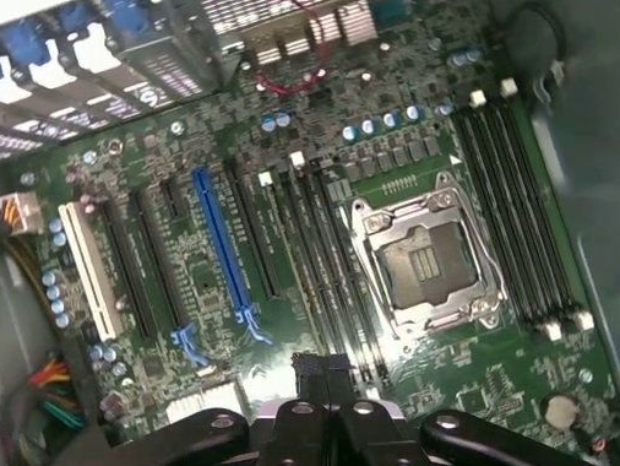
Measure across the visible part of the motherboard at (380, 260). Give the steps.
True size: about 30.8 cm
Edge pixels: (90, 362), (554, 200)
Apparent size = sqrt((554 - 90)^2 + (362 - 200)^2) = 491 px
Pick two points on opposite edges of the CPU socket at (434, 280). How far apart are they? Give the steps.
True size: about 8.3 cm
Edge pixels: (405, 200), (451, 325)
Apparent size = sqrt((451 - 405)^2 + (325 - 200)^2) = 133 px
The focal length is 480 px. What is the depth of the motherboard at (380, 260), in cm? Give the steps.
Distance = focal length * true size / apparent size = 480 * 30.8 / 491 = 30.1 cm
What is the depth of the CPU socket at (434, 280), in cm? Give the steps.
Distance = focal length * true size / apparent size = 480 * 8.3 / 133 = 30.0 cm
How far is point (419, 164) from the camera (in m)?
0.304
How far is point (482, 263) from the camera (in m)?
0.303
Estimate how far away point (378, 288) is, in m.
0.302
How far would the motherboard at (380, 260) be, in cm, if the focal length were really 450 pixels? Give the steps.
Distance = focal length * true size / apparent size = 450 * 30.8 / 491 = 28.2 cm
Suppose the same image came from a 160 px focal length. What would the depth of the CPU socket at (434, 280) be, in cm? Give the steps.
Distance = focal length * true size / apparent size = 160 * 8.3 / 133 = 10.0 cm
